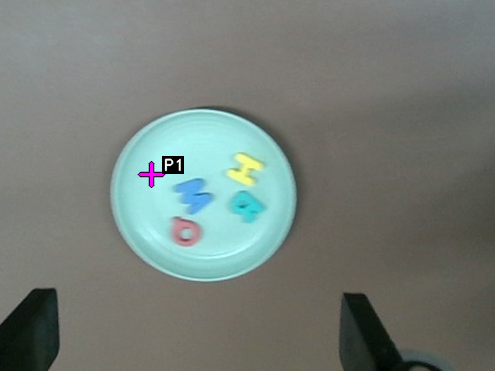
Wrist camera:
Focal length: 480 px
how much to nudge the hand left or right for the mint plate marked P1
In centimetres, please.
Left by 8.0 centimeters
